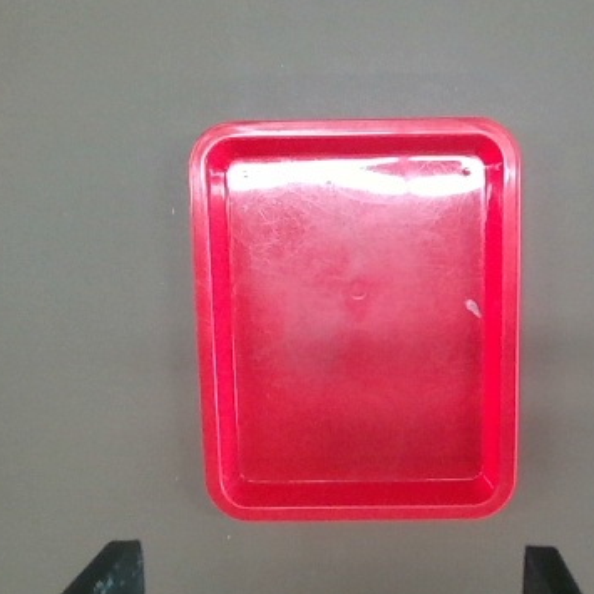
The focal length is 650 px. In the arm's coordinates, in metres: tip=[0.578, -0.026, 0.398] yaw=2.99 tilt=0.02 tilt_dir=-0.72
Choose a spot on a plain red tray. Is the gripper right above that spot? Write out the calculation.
Plain red tray: at (355, 338)
Spot straight below the gripper: (373, 343)
Error right in the picture: about -0.015 m
Error up in the picture: about 0.005 m
Picture right, in the arm's axes = (cos(yaw), sin(yaw)) = (cos(2.99), sin(2.99)) = (-0.989, 0.151)
Picture up, in the arm's axes = (-sin(yaw), cos(yaw)) = (-0.151, -0.989)
Move = error right * picture right + error up * picture up = -0.015 * (-0.989, 0.151) + 0.005 * (-0.151, -0.989) = (0.014, -0.007) m
New position = tip + move = (0.578, -0.026) + (0.014, -0.007) = (0.592, -0.033) m
Length of the move = sqrt(0.014^2 + (-0.007)^2) = 0.016 m
Lined up (within 0.02 m)? 0.016 < 0.02, so yes
